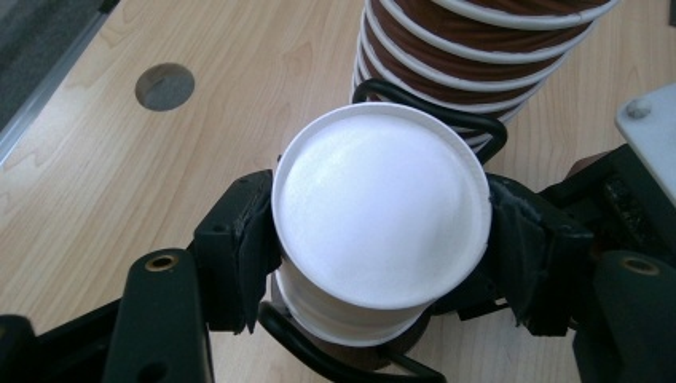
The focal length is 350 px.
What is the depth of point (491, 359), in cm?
22.4
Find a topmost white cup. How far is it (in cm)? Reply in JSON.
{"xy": [381, 206], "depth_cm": 8.8}
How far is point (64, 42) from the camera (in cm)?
113.0
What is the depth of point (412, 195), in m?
0.09
